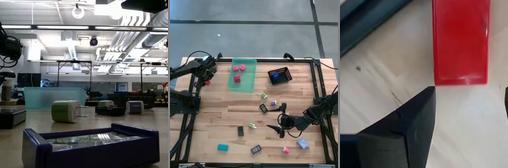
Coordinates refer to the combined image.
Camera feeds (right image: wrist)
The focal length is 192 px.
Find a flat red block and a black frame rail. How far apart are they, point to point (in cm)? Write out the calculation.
Flat red block: pixel (462, 33), depth: about 11.9 cm
Black frame rail: pixel (350, 26), depth: about 11.2 cm
Offset across the image: about 6.6 cm
Depth offset = 11.9 - 11.2 = 0.7 cm
Total distance = sqrt(offset across the image^2 + depth offset^2) = sqrt(6.6^2 + 0.7^2) = 6.6 cm
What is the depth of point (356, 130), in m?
0.146
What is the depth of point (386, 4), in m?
0.111
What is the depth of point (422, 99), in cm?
8.5
